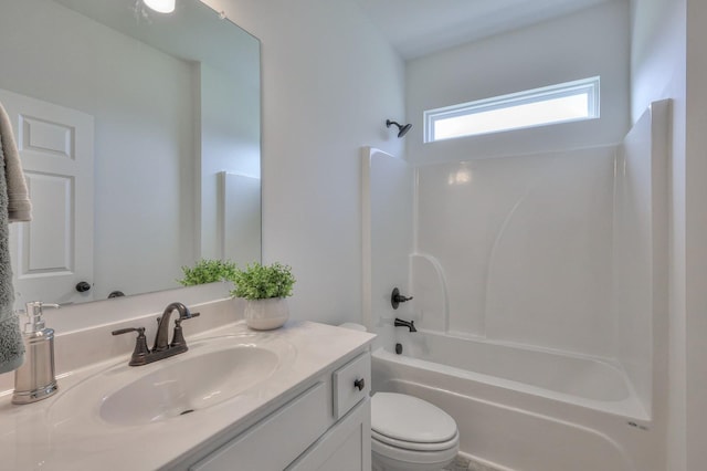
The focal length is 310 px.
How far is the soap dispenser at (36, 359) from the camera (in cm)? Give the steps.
Edge pixels: (40, 301), (31, 403)
Physical size ≈ 21.6 cm
Size in pixels = √((40 - 31)² + (403 - 301)²) = 102 px
Depth = focal length × physical size / size in pixels = 310 × 21.6 / 102 = 65.6 cm
